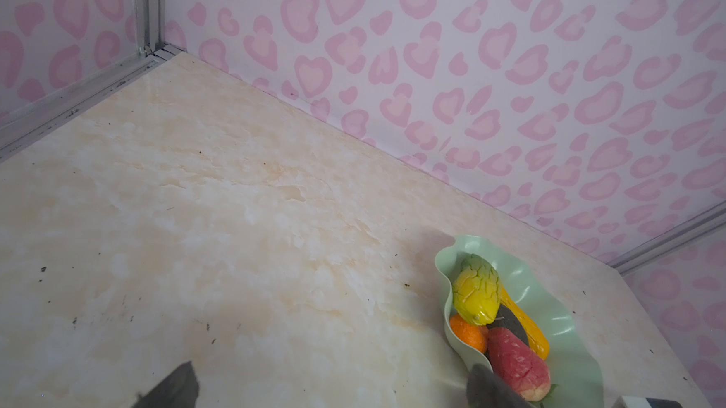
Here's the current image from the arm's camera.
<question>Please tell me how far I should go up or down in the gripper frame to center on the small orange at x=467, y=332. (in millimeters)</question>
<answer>Down 159mm.</answer>
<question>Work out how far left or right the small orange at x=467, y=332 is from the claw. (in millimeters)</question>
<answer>Right 159mm.</answer>
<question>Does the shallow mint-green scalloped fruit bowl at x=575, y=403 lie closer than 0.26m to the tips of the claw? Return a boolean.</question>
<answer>False</answer>
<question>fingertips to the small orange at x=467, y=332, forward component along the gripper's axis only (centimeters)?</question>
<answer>16.5cm.</answer>
